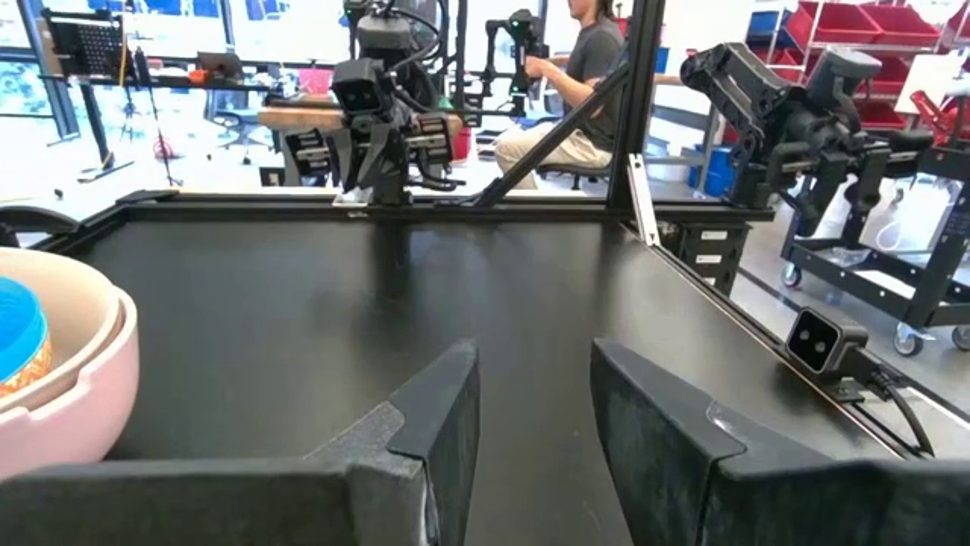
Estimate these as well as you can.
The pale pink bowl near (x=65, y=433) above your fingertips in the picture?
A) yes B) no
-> B
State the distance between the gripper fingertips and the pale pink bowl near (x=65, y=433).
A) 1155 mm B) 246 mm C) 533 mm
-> B
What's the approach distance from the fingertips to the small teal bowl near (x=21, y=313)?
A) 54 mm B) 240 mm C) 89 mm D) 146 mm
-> D
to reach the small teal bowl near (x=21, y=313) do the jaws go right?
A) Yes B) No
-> B
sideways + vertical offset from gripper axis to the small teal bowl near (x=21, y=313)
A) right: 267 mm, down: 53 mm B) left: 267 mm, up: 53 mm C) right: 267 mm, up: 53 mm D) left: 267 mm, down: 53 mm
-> D
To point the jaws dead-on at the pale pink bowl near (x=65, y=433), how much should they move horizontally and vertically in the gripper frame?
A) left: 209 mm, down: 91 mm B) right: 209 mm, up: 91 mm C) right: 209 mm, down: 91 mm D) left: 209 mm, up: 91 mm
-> A
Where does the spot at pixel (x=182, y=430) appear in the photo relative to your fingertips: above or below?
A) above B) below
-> B
